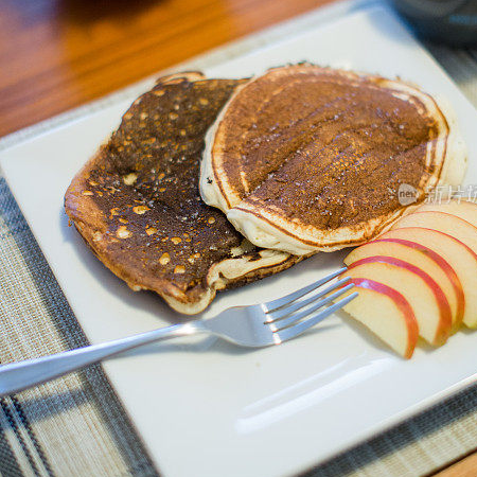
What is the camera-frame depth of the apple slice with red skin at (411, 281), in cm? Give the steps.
Opposite edges: (373, 240), (462, 325)
Physical size across the view: about 6.0 cm
Size in the image = sqrt((462 - 373)^2 + (325 - 240)^2) = 123 px
Focal length: about 1290 px
Depth = focal length * physical size / size in the image = 1290 * 6.0 / 123 = 62.9 cm
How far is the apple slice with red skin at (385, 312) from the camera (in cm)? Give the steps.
Opposite edges: (352, 281), (418, 336)
Physical size across the view: about 4.1 cm
Size in the image = sqrt((418 - 352)^2 + (336 - 281)^2) = 86 px
Depth = focal length * physical size / size in the image = 1290 * 4.1 / 86 = 61.5 cm
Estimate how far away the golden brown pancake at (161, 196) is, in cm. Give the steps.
Opposite edges: (135, 99), (203, 311)
Physical size across the view: about 11.3 cm
Size in the image = sqrt((203 - 135)^2 + (311 - 99)^2) = 223 px
Depth = focal length * physical size / size in the image = 1290 * 11.3 / 223 = 65.4 cm
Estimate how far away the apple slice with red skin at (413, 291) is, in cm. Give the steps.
Opposite edges: (347, 259), (440, 344)
Physical size across the view: about 6.1 cm
Size in the image = sqrt((440 - 347)^2 + (344 - 259)^2) = 126 px
Depth = focal length * physical size / size in the image = 1290 * 6.1 / 126 = 62.5 cm
